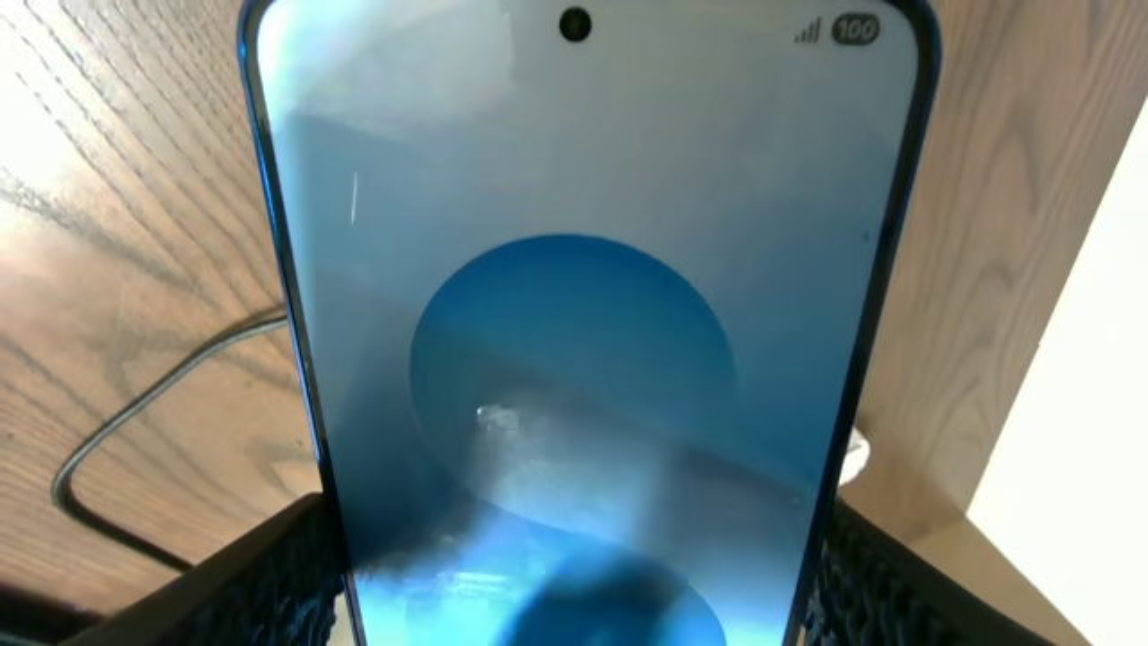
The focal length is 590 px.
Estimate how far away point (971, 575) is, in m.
0.786
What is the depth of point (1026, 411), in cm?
62.2
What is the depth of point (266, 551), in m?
0.073
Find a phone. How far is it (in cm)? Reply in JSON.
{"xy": [587, 182], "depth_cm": 6.6}
